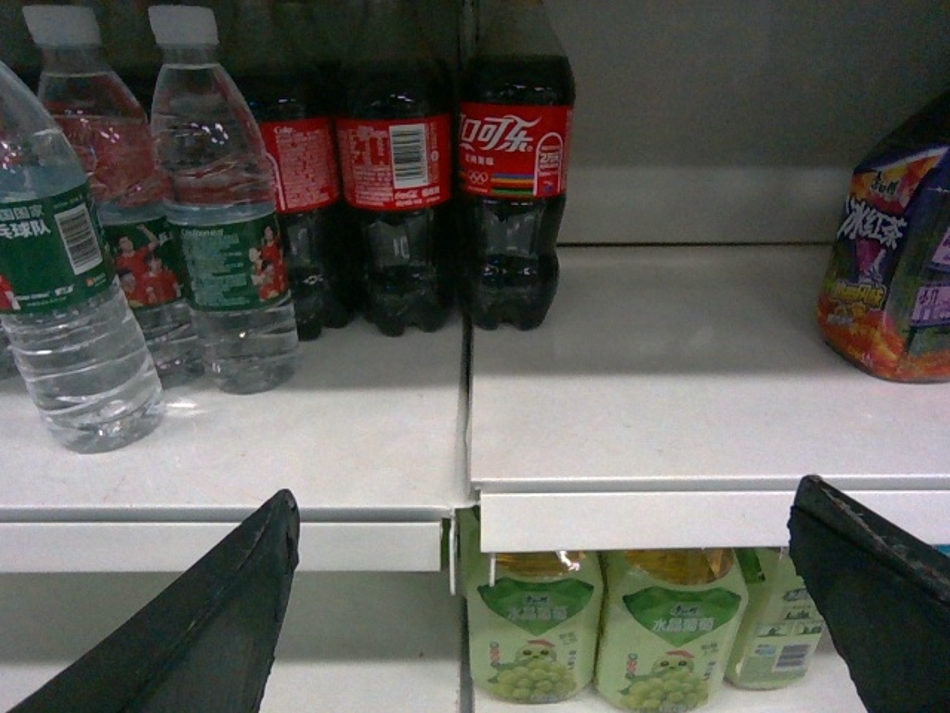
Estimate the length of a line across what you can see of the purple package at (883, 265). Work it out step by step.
Physical span ~ 15.3 cm
Endpoints: (883, 140), (883, 378)
Apparent span = 378 - 140 = 238 px
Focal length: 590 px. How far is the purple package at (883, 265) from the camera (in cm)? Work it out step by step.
Depth = focal length * physical span / apparent span = 590 * 15.3 / 238 = 37.9 cm
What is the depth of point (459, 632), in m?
0.534
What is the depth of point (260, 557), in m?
0.084
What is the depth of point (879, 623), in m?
0.079
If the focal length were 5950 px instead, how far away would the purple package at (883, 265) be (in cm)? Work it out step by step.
Depth = focal length * physical span / apparent span = 5950 * 15.3 / 238 = 382.5 cm
